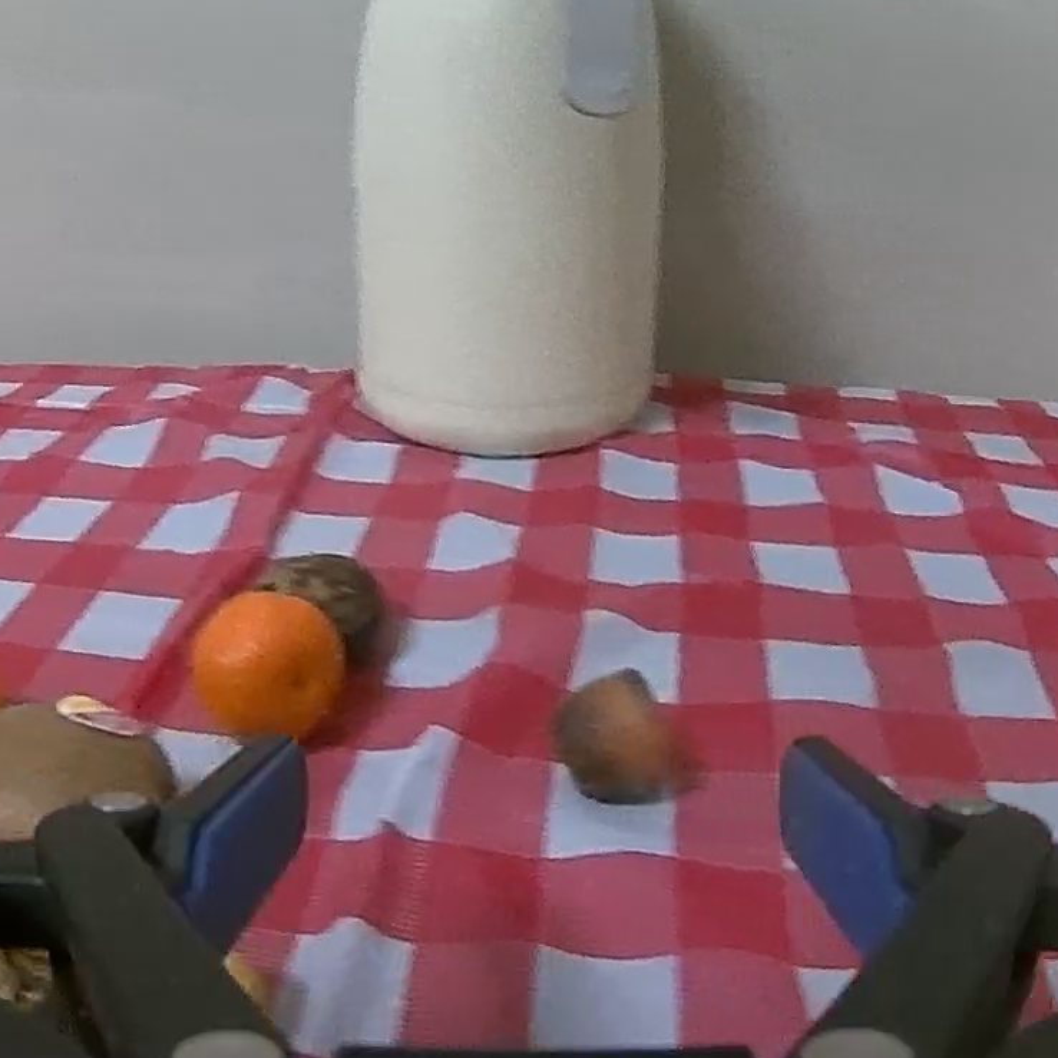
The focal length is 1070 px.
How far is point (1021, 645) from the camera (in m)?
0.31
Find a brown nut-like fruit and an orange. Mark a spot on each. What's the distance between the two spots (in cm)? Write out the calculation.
Brown nut-like fruit: pixel (617, 736), depth ≈ 23.6 cm
Orange: pixel (267, 658), depth ≈ 25.2 cm
Gap across the image ≈ 8.5 cm
Depth gap = 25.2 − 23.6 = 1.6 cm
Total distance = √(gap across the image² + depth gap²) = √(8.5² + 1.6²) = 8.6 cm
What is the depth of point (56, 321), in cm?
56.2
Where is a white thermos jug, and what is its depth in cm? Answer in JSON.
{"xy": [505, 135], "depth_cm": 37.4}
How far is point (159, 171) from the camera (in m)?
0.52
